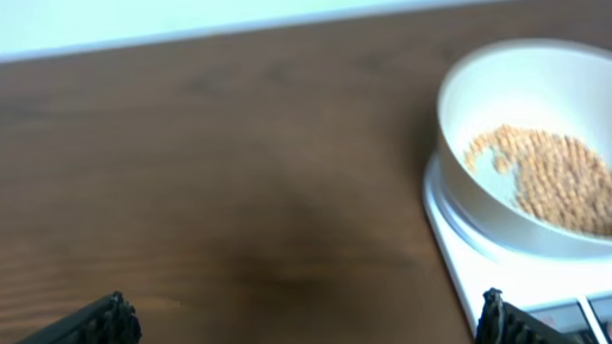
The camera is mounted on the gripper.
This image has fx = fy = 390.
What's the distance from my viewpoint to the bowl at (520, 73)? [centimetres] -> 30.7 cm
What's the distance from my viewpoint to the point at (429, 324)? [centimetres] -> 27.5 cm
What's the distance from my viewpoint to the point at (243, 311)? [centimetres] -> 28.8 cm
